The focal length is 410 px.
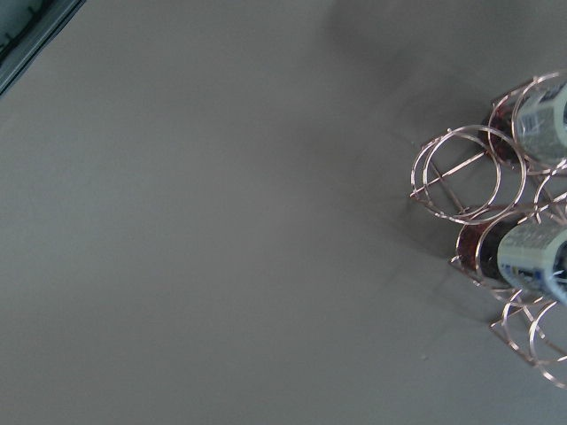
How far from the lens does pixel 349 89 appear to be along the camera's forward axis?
1.525 feet

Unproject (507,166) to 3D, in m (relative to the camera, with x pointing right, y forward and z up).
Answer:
(0.244, 0.450, 0.054)

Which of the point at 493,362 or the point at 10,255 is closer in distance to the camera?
the point at 493,362

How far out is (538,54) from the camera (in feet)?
1.49

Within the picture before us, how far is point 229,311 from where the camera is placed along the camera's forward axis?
0.47m

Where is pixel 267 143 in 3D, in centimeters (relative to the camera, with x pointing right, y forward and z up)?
(-1.8, 47.1, 8.1)

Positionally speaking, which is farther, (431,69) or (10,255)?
(10,255)

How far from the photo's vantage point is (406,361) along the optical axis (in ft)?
1.52

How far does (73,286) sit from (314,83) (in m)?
0.37

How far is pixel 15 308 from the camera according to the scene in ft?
1.61

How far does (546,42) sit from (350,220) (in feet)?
0.96

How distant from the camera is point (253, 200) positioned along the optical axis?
1.550 ft

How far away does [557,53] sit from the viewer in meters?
0.45

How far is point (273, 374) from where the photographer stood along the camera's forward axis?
0.47 meters

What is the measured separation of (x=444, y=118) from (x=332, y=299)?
0.782 feet

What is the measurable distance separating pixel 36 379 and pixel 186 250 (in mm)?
239

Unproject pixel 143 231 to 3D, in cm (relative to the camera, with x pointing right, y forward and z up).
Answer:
(-16.4, 48.2, -1.9)

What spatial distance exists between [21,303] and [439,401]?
50.0cm

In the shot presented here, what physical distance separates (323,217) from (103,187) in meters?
0.26

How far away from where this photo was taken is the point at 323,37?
1.533 feet

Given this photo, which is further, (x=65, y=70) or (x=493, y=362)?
(x=65, y=70)
